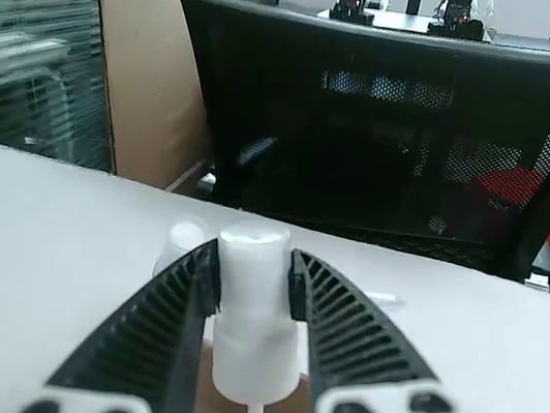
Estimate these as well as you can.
So how far away from us is point (305, 141) in this picture, in cm? 58.0 cm.
If I'm looking through this camera, how far away is point (88, 282), in cm? 38.5 cm.
Is point (511, 299) less than 68 cm out from the lens? Yes.
What's the camera depth reading for point (463, 241), in cm? 59.4 cm.
How far back from the lens is point (248, 18), in cm? 48.5 cm.
the depth at point (22, 359), in cm? 31.9 cm.
Tell me how far into the scene point (77, 279) sits, measured from the camera. In cm, please. 38.6 cm.
